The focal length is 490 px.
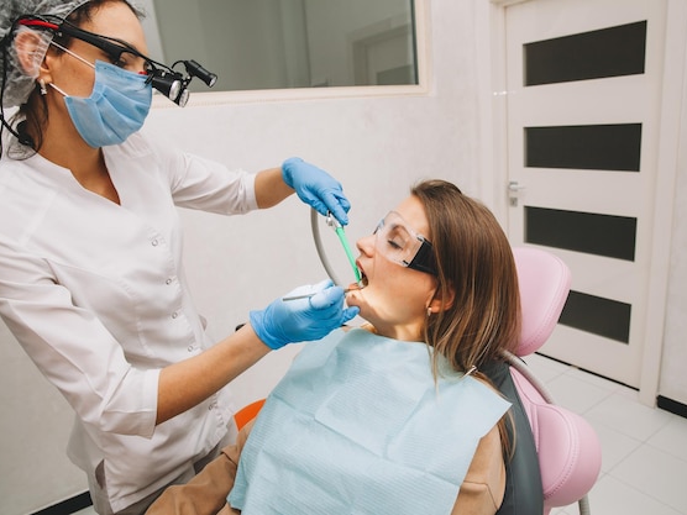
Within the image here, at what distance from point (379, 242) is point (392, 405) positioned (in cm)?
39

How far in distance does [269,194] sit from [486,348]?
812mm

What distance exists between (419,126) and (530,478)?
2086 millimetres

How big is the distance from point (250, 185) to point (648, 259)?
1.98 meters

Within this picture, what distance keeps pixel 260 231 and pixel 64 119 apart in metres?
1.26

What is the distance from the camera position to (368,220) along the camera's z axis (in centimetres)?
258

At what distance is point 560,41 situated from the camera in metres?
2.51

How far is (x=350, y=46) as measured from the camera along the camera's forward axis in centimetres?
248

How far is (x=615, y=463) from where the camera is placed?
2.08 meters

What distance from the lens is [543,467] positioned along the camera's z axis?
946mm

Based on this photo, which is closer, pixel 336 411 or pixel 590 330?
pixel 336 411

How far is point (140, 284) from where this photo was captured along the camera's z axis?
1072 millimetres

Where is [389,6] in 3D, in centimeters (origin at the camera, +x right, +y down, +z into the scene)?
(25, -132, 256)

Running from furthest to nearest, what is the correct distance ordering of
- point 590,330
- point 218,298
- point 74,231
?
point 590,330, point 218,298, point 74,231

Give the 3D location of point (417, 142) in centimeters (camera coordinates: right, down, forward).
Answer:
(41, -63, 267)

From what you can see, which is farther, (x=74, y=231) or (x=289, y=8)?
(x=289, y=8)

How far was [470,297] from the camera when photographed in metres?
1.12

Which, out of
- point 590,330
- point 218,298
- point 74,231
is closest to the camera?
point 74,231

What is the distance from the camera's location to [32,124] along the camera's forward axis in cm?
103

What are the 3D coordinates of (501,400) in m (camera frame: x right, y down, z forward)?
(0.32, 0.29, 0.99)

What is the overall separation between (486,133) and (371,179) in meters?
0.85

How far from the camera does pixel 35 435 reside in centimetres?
197
